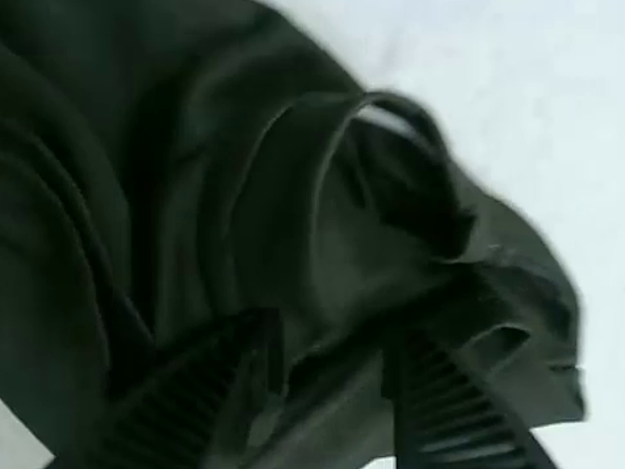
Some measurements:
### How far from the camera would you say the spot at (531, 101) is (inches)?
roughly 7.0 in

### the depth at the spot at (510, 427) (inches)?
roughly 3.7 in

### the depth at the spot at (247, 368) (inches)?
roughly 4.5 in

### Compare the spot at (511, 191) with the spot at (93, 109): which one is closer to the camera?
the spot at (93, 109)

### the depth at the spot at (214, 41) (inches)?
roughly 6.1 in

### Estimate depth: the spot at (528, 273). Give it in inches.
roughly 6.4 in

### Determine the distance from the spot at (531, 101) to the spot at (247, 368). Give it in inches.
roughly 4.7 in

